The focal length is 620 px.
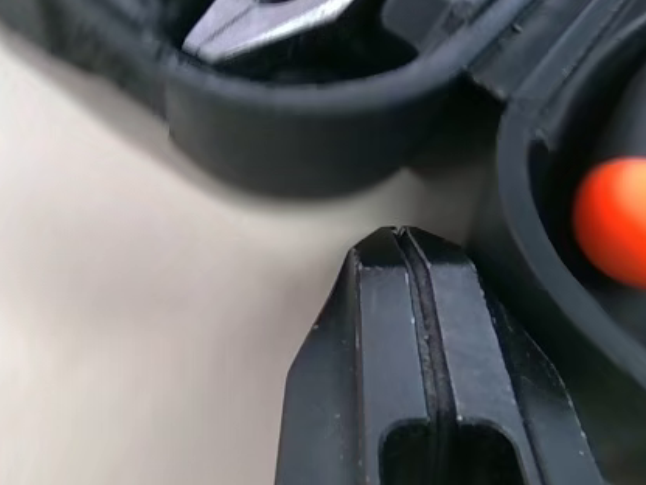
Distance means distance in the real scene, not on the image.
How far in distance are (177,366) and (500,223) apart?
0.162 feet

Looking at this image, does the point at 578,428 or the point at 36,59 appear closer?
the point at 578,428

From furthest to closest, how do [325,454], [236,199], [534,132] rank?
[236,199], [534,132], [325,454]

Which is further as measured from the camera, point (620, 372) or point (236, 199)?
point (236, 199)

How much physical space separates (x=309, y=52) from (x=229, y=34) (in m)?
0.01

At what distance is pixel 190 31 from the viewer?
90mm

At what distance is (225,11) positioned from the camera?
89 millimetres

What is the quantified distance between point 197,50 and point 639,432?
0.07 m

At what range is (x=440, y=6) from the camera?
3.40 inches

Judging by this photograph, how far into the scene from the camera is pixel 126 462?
83 millimetres

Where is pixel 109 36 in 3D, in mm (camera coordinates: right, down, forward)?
(-29, -28, 83)

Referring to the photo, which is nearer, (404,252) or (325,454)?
(325,454)

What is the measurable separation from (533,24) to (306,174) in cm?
3.9

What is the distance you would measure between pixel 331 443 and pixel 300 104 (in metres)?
0.04

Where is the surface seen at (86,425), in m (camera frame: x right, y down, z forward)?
(-0.032, 0.024, 0.084)

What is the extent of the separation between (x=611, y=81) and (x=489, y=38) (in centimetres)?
2.4

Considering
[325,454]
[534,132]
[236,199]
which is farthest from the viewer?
[236,199]

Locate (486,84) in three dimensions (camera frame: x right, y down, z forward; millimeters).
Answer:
(22, -21, 81)

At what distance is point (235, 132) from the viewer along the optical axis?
82 millimetres

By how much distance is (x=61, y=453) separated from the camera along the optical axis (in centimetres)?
8.2

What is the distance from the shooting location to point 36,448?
0.08 metres

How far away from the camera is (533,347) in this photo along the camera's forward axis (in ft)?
0.23

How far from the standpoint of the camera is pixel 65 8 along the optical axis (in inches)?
3.43
